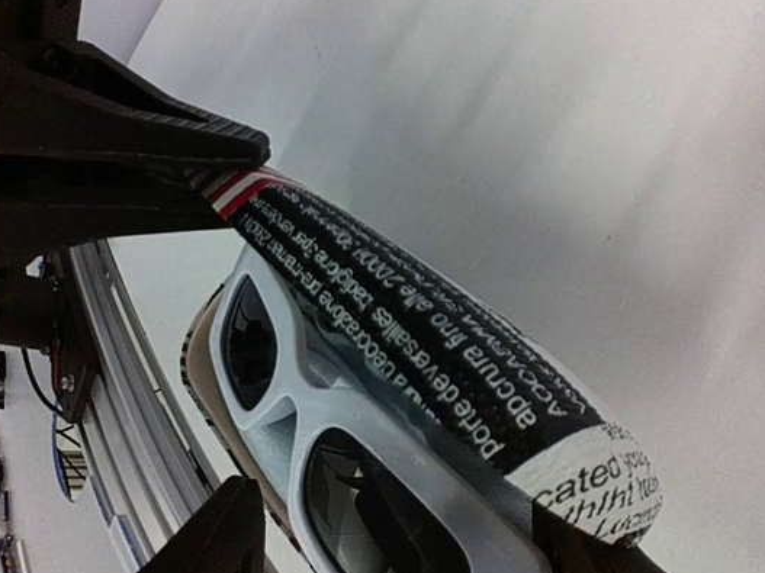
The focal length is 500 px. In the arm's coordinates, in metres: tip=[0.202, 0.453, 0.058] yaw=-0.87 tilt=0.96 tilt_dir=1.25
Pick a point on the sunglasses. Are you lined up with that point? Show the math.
Sunglasses: pixel (370, 405)
Where the gripper would land if lowered straight down: (385, 501)
Gap right in the image ≈ 0.001 m
Gap up in the image ≈ 0.020 m
Image right, in the arm's axes = (cos(yaw), sin(yaw)) = (cos(-0.87), sin(-0.87)) = (0.645, -0.764)
Image up, in the arm's axes = (-sin(yaw), cos(yaw)) = (0.764, 0.645)
Move = gap right * image right + gap up * image up = 0.001 * (0.645, -0.764) + 0.020 * (0.764, 0.645) = (0.016, 0.012) m
New position = tip + move = (0.202, 0.453) + (0.016, 0.012) = (0.218, 0.465) m
Length of the move = sqrt(0.016^2 + 0.012^2) = 0.02000 m
Lined up (within 0.02 m)? 0.02000 >= 0.02, so no
